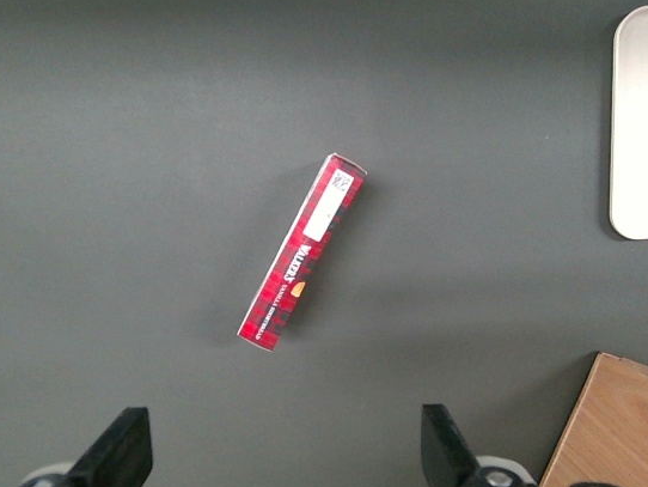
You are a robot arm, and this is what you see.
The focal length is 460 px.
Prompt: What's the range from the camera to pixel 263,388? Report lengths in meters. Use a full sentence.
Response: The camera is separated from pixel 263,388 by 0.573 m.

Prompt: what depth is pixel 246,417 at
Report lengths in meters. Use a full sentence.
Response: Relative to the camera, pixel 246,417 sits at a depth of 0.577 m.

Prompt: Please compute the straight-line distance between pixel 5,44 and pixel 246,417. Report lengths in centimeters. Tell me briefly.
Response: Straight-line distance, pixel 5,44 to pixel 246,417: 51.2 cm.

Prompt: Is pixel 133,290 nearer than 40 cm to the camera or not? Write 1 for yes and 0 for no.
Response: 0

